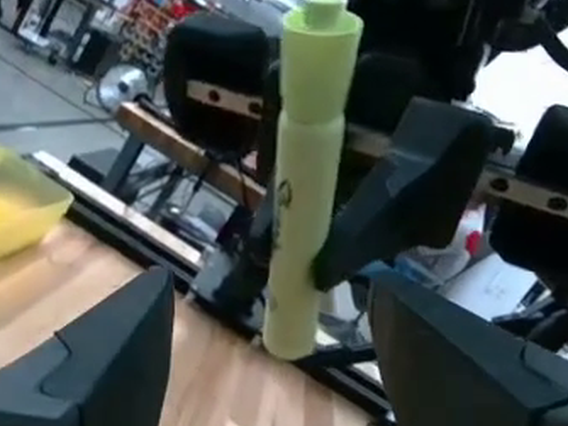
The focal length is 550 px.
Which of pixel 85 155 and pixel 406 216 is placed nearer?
pixel 406 216

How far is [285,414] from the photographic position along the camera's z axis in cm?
63.9

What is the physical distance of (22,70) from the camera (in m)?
4.767

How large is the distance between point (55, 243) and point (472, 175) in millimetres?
593

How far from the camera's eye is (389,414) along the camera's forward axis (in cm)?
74.5

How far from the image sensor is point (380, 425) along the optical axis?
0.716m

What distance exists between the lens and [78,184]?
85.8 cm

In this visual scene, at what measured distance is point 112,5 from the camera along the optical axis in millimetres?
4663

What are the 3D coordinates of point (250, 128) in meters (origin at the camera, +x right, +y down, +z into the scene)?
(-0.017, -0.040, 0.258)

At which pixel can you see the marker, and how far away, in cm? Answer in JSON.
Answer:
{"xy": [300, 182], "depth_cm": 15.2}

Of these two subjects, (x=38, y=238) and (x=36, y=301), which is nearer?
(x=36, y=301)

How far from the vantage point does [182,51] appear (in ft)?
0.773

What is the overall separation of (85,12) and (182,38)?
507.9 centimetres

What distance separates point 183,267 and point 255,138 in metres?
0.563

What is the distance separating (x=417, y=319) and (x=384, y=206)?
8.9 cm

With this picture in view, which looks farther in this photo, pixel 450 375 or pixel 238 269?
pixel 238 269

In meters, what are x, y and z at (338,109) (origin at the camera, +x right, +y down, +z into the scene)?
(0.013, -0.026, 0.141)

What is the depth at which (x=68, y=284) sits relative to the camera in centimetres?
60.4
